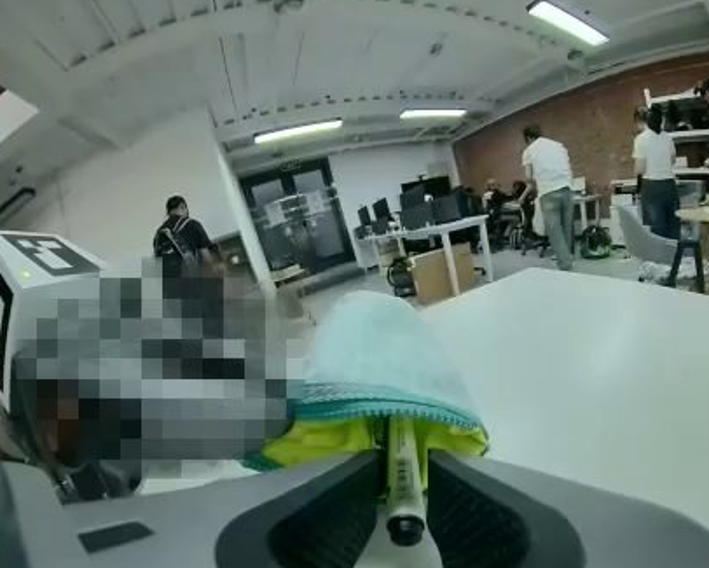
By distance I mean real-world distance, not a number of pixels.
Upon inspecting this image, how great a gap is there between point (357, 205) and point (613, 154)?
4439 millimetres

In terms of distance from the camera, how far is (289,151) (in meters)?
4.373

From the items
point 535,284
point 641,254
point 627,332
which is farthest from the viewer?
point 641,254

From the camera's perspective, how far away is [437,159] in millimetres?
5400

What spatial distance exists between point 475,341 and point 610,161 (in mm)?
4624

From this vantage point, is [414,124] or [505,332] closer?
[505,332]

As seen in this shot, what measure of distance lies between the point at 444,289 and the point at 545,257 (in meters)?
1.743

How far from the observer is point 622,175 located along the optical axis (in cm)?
249.3

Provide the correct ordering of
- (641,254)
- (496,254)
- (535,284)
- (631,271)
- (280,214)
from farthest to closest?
(280,214), (496,254), (631,271), (641,254), (535,284)

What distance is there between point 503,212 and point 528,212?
492 millimetres

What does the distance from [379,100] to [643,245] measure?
4079 millimetres

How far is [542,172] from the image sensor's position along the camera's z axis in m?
2.097

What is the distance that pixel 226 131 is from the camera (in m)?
3.317

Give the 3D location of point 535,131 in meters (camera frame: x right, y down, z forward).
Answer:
(1.730, -1.612, 2.139)

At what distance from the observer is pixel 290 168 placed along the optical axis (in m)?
5.031

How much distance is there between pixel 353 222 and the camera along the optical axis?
5.237m

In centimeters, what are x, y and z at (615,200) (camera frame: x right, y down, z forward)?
(334.1, -126.5, 244.2)

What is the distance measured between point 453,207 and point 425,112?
2253 mm

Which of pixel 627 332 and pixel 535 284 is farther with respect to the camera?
pixel 535 284

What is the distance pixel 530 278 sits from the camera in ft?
1.220

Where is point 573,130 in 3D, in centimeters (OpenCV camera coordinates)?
(325.8, -257.5, 304.3)

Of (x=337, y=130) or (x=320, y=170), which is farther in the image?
(x=320, y=170)

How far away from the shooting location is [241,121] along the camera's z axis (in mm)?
3346
